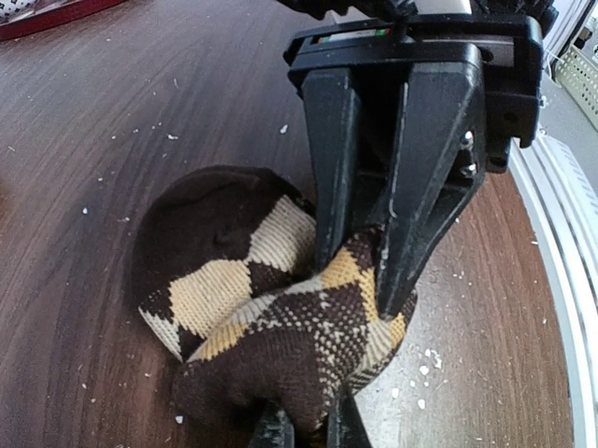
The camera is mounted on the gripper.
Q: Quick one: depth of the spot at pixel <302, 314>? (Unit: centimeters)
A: 8.0 cm
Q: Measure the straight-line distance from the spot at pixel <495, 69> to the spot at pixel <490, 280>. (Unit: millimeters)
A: 113 mm
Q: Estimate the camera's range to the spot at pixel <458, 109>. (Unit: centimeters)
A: 7.3 cm
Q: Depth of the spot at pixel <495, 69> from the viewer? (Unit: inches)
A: 3.2 in
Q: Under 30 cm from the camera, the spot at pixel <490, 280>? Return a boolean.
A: True
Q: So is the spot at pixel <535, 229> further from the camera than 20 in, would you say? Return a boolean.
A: False
